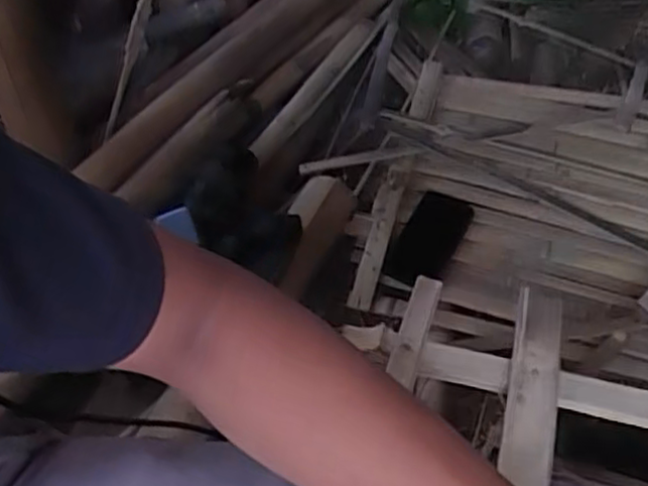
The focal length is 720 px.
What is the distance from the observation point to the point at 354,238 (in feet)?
3.406

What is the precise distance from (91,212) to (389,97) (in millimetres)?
1042

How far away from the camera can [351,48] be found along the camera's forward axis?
4.070ft

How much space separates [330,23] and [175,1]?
0.881ft

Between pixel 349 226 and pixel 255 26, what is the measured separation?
16.71 inches

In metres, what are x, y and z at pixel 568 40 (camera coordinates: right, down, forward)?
(0.496, -0.409, 1.458)

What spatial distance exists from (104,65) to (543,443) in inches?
41.95

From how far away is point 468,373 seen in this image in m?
0.461

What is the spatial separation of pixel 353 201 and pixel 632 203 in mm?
418

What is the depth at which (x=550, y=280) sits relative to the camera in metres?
1.020

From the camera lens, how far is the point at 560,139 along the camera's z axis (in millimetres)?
1123

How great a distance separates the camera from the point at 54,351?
0.301m

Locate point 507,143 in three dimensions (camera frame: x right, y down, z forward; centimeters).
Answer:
(28.3, -15.3, 111.1)

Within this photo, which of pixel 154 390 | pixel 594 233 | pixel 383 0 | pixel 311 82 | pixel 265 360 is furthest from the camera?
pixel 383 0

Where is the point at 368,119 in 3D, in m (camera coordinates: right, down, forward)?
(0.070, -0.196, 1.142)

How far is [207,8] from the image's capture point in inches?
50.19

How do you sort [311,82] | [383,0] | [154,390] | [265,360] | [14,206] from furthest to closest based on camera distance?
[383,0]
[311,82]
[154,390]
[265,360]
[14,206]

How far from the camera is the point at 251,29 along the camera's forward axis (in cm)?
121.1

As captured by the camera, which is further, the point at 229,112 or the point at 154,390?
the point at 229,112

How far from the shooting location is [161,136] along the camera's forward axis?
1100 mm

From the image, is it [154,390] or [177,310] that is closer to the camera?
[177,310]

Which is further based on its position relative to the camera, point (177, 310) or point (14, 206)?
point (177, 310)

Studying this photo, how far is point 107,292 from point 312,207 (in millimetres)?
770
